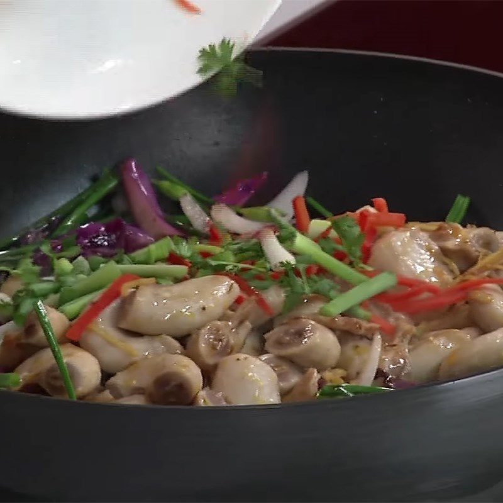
Query: Estimate the true distance between the white onion slice at (371, 363) and the cilantro sprig at (226, 68). I need it in cm. Round it. Number only.
Result: 20
Query: Length of the chopped green onion at (55, 347) (longest side)? I need it in cm. Round it. Number only.
Result: 5
Query: The cilantro sprig at (226, 68): how wide? I need it in cm. Round it. Number only.
Result: 3
